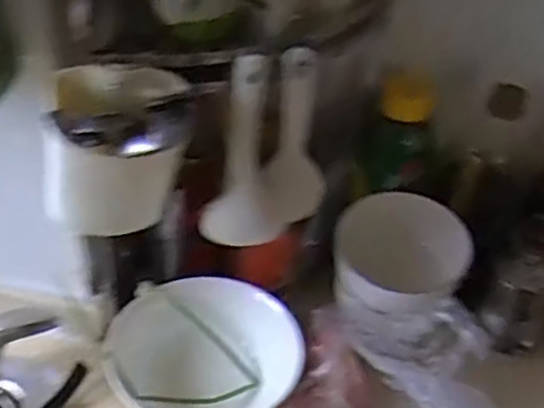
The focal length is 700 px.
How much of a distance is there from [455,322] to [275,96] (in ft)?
0.859

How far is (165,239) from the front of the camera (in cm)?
69.5

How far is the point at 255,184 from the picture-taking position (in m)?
0.604

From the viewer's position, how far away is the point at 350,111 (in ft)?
2.450

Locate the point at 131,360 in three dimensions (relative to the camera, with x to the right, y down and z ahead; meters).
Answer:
(-0.133, 0.148, 0.660)

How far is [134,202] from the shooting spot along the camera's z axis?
0.587m

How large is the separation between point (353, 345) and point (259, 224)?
17.0 centimetres

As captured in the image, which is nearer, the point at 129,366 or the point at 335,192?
the point at 129,366

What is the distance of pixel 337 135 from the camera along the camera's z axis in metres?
0.758

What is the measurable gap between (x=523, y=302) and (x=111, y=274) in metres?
0.427

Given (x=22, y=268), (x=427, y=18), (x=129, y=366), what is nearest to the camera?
(x=129, y=366)

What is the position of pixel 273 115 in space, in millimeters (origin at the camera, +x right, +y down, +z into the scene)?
(1, -73, 582)

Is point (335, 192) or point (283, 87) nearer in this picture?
point (283, 87)

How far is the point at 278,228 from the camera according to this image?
63.2 centimetres

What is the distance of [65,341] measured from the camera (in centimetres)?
71.5

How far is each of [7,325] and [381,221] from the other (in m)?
0.384

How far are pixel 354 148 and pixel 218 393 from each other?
292 millimetres

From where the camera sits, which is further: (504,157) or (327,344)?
(504,157)

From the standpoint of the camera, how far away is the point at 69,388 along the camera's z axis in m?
0.683

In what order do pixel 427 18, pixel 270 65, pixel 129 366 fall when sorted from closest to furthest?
pixel 270 65
pixel 129 366
pixel 427 18

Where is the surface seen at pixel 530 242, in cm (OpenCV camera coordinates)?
(28.7, 4.3, 79.2)

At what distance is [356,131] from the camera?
75.2 cm

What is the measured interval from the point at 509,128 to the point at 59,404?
53.4cm
